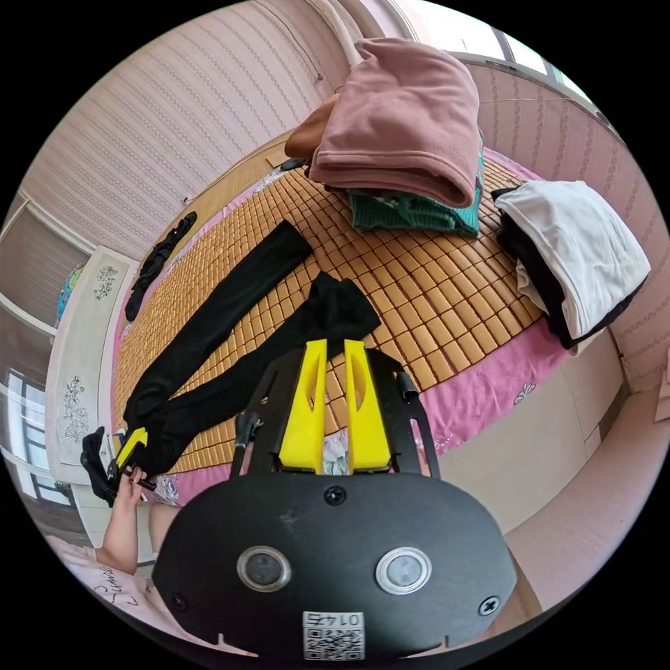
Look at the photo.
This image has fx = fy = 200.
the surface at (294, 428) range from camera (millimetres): 68
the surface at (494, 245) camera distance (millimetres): 222
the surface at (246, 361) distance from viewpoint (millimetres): 306
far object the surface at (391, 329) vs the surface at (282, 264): surface at (282, 264)
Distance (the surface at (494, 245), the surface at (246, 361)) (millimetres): 448
